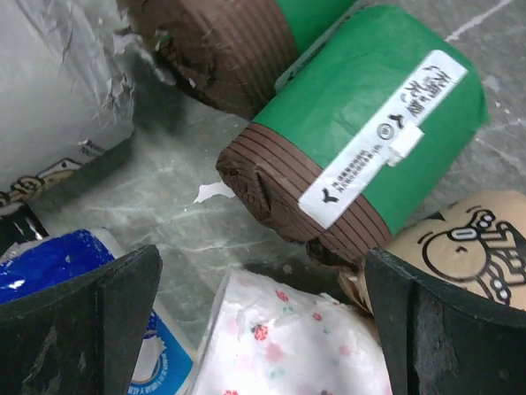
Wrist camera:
<question>With only rightward moves allowed in the camera's view, which of the tan roll at (487, 243) or the brown roll at (267, 172) should be moved to close the gap between them?</question>
<answer>The brown roll</answer>
<question>From the camera's view, would pushing the tan roll at (487, 243) on its right side make it slide toward the brown roll at (267, 172)?</question>
<answer>Yes</answer>
<question>If this image loads line by line from the bottom up, which of the brown roll at (267, 172) or the tan roll at (487, 243) appears on screen first?</question>
<answer>The tan roll</answer>
<question>Counting pixel rows from the top of the image, which of the tan roll at (487, 243) or the brown roll at (267, 172) has the lower row index?</question>
<answer>The brown roll</answer>
